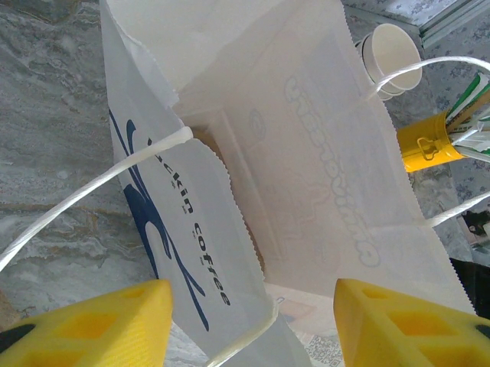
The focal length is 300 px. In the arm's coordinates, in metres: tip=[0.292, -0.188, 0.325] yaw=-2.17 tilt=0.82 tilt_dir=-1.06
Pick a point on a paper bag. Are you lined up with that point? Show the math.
Paper bag: at (266, 74)
Spot straight below the gripper: (142, 274)
Offset right in the picture: about 0.051 m
Offset up in the picture: about 0.149 m
Picture right, in the arm's axes = (cos(yaw), sin(yaw)) = (cos(-2.17), sin(-2.17)) = (-0.564, -0.826)
Picture up, in the arm's axes = (-sin(yaw), cos(yaw)) = (0.826, -0.564)
Move = offset right * picture right + offset up * picture up = 0.051 * (-0.564, -0.826) + 0.149 * (0.826, -0.564) = (0.094, -0.126) m
Target = tip + move = (0.292, -0.188) + (0.094, -0.126) = (0.386, -0.314) m
Length of the move = sqrt(0.094^2 + (-0.126)^2) = 0.157 m
Lined up (within 0.02 m)? 0.157 >= 0.02, so no
